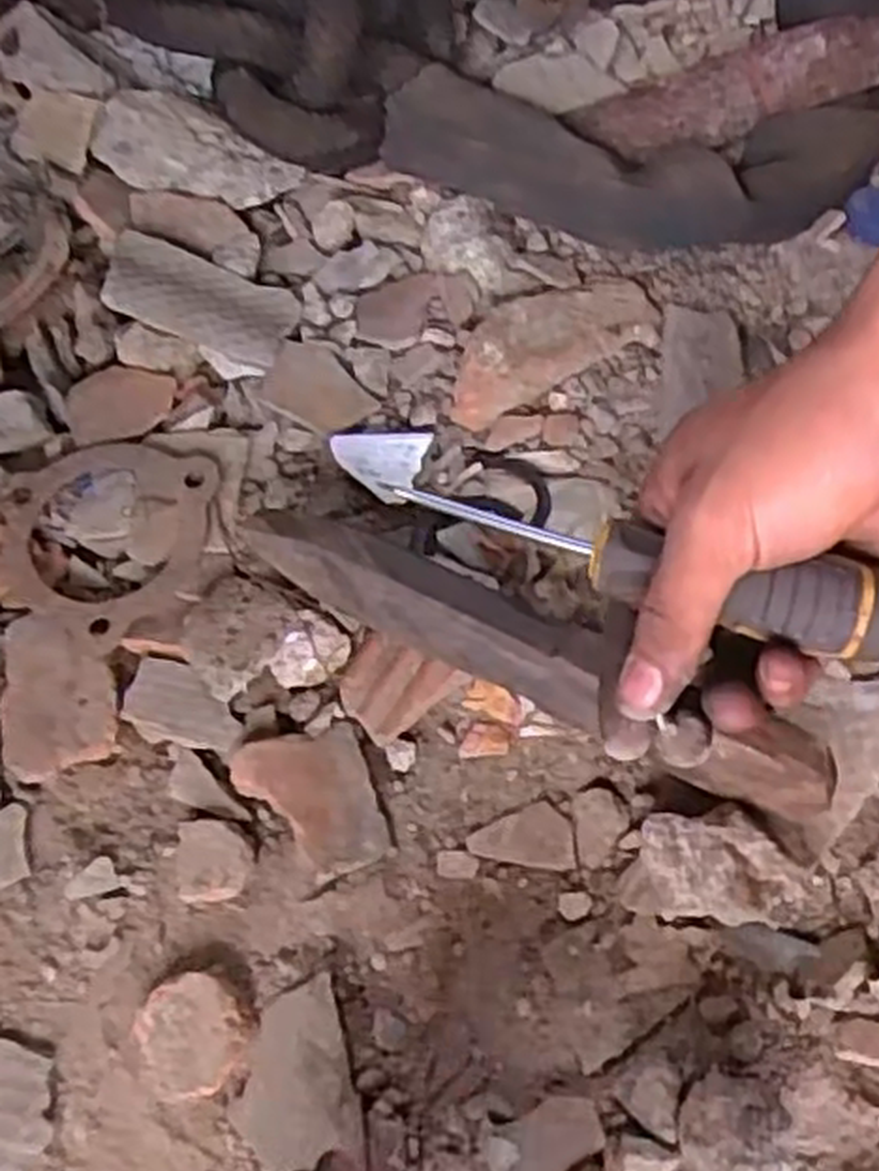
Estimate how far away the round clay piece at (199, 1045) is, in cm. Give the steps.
Edges: (191, 971), (191, 1102)
Physical size ≈ 4.5 cm
Size in the image = 1102 - 971 = 131 px
Focal length ≈ 1120 px
Depth = focal length × physical size / size in the image = 1120 × 4.5 / 131 = 38.5 cm
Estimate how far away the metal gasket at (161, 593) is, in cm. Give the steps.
Edges: (0, 545), (208, 545)
Physical size ≈ 8.8 cm
Size in the image = 208 - 0 = 208 px
Depth = focal length × physical size / size in the image = 1120 × 8.8 / 208 = 47.4 cm
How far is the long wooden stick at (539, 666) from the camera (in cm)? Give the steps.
Edges: (247, 518), (831, 798)
Physical size ≈ 25.0 cm
Size in the image = √((831 - 247)² + (798 - 518)²) = 648 px
Depth = focal length × physical size / size in the image = 1120 × 25.0 / 648 = 43.2 cm
